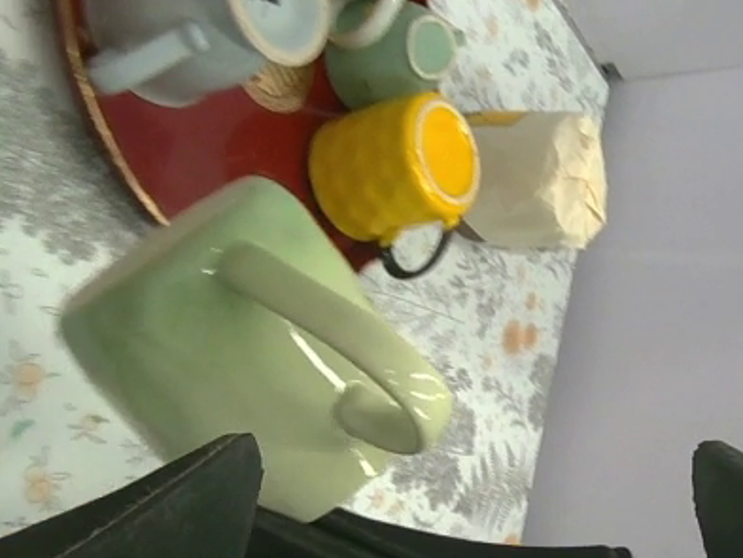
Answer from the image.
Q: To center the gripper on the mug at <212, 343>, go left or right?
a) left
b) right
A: a
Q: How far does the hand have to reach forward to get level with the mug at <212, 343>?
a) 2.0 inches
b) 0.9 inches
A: a
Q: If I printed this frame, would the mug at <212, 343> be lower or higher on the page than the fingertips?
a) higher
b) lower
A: a
